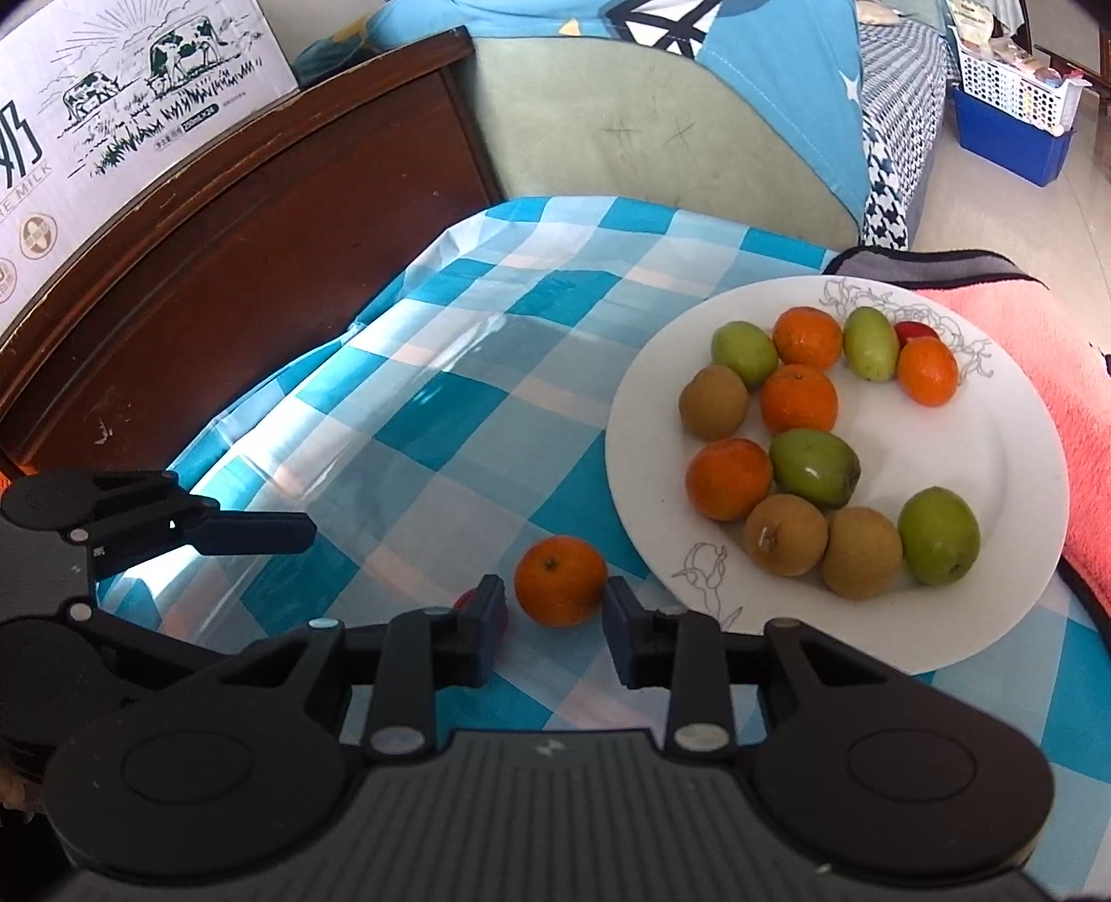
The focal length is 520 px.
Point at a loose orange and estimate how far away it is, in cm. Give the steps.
Position in the image: (560, 582)
Endpoints: (546, 627), (571, 536)
Size in pixels = √((571 − 546)² + (627 − 536)²) = 94 px
True size ≈ 3.2 cm
Depth = focal length × true size / size in pixels = 520 × 3.2 / 94 = 17.7 cm
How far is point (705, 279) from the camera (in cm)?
29.2
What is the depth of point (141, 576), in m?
0.27
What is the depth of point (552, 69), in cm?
30.3
